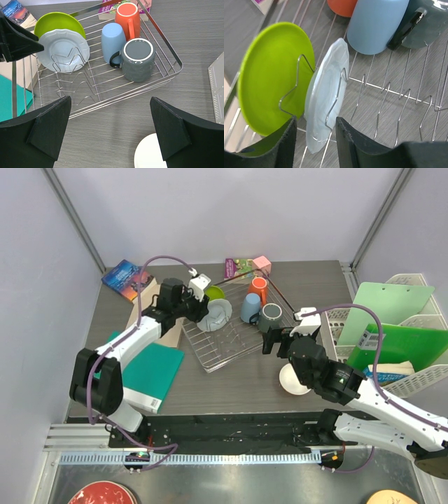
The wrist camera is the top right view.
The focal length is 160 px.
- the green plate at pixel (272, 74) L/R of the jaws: Left.
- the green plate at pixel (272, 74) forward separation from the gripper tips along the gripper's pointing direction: 69 mm.
